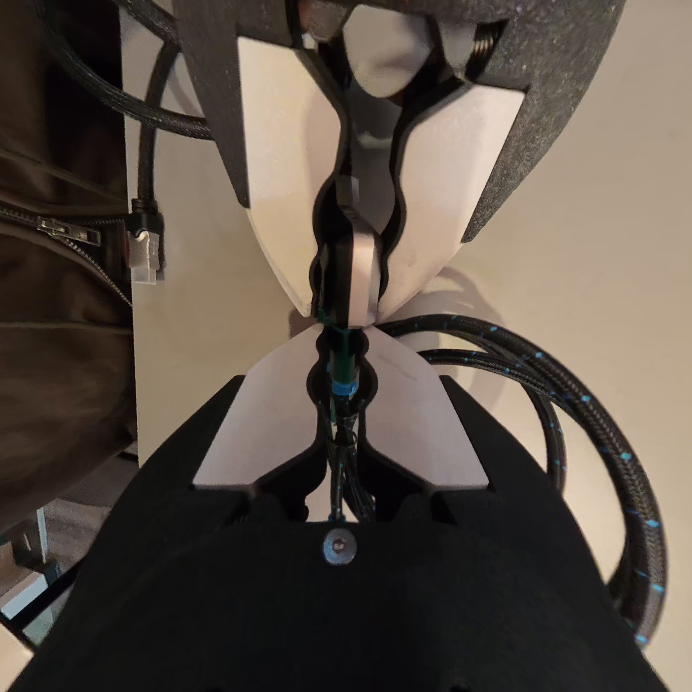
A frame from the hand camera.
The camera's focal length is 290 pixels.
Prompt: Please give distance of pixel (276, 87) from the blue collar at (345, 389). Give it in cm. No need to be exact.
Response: 11 centimetres

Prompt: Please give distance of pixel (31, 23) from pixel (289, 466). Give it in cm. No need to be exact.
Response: 27 centimetres

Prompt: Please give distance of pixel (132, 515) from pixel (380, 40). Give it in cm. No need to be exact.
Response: 13 centimetres

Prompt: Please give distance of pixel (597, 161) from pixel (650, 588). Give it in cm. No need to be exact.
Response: 19 centimetres

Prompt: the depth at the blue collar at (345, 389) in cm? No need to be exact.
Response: 13 centimetres

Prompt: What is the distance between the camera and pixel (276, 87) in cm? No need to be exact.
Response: 7 centimetres

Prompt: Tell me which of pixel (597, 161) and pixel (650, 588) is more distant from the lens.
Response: Pixel (597, 161)

